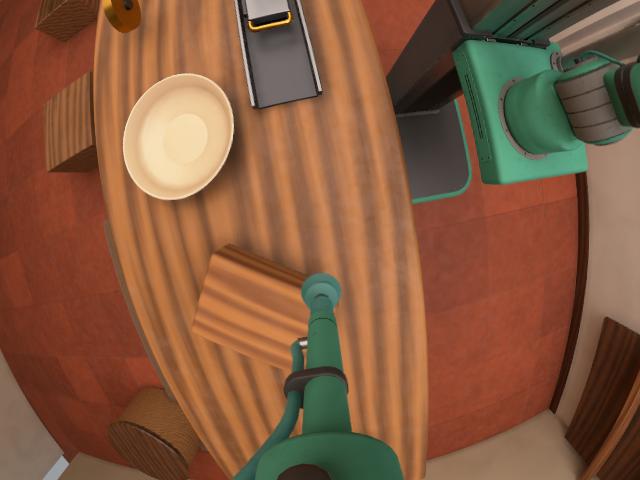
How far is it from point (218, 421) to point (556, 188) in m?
2.13

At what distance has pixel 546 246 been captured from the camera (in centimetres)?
144.3

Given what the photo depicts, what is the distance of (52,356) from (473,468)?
3.80m

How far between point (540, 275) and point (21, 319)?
4.40 metres

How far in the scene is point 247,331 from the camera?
447 mm

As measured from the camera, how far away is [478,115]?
1.485 ft

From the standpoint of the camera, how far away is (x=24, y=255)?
4.709 feet

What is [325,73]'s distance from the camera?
456mm

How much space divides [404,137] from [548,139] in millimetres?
780

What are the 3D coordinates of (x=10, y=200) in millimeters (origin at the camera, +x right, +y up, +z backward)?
(-2657, 339, -1349)

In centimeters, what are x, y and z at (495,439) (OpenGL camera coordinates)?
(155.1, -176.3, -171.3)

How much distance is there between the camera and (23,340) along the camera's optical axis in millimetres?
1595

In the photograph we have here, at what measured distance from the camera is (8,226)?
4.555 ft

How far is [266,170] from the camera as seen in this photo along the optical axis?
48.8 cm

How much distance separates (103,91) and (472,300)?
1.89m

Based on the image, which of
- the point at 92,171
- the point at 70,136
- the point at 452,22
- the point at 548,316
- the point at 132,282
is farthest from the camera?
the point at 548,316

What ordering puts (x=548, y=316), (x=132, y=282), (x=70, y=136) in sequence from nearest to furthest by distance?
(x=132, y=282) → (x=70, y=136) → (x=548, y=316)

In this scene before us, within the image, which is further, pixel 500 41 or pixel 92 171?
pixel 92 171

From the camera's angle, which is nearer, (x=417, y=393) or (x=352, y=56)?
(x=352, y=56)

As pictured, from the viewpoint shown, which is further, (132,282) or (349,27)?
(132,282)

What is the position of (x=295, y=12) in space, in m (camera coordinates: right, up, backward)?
(-0.048, 0.441, -0.423)

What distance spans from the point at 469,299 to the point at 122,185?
1.72m

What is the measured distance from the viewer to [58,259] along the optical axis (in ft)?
4.73
